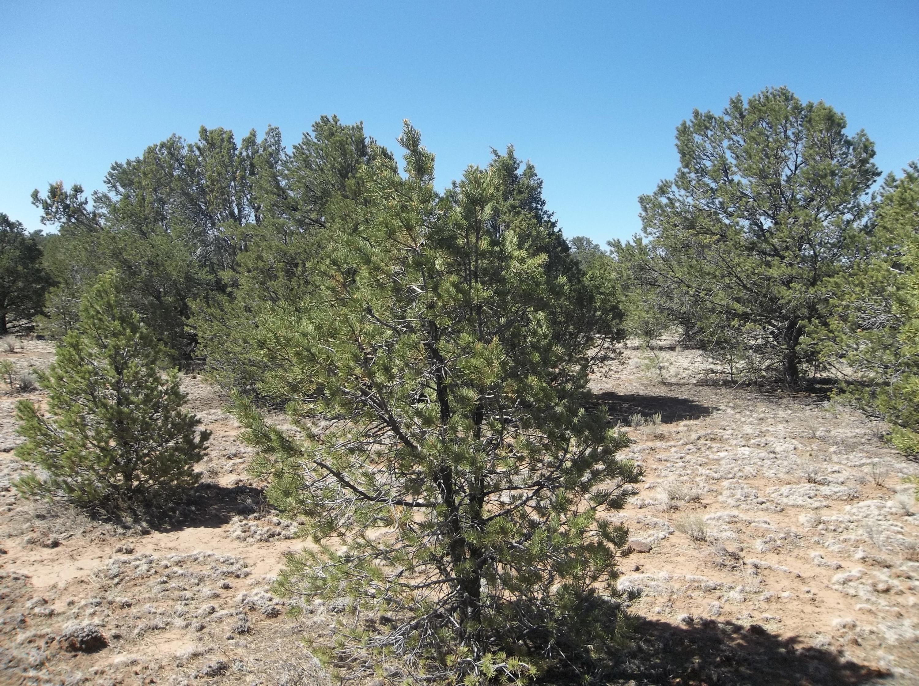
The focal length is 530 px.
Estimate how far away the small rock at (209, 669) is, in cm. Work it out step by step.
Opposite edges: (194, 676), (228, 667)
Real size ≈ 27.7 cm
Size in pixels = √((228 - 194)² + (676 - 667)²) = 35 px
Depth = focal length · real size / size in pixels = 530 · 27.7 / 35 = 419.5 cm
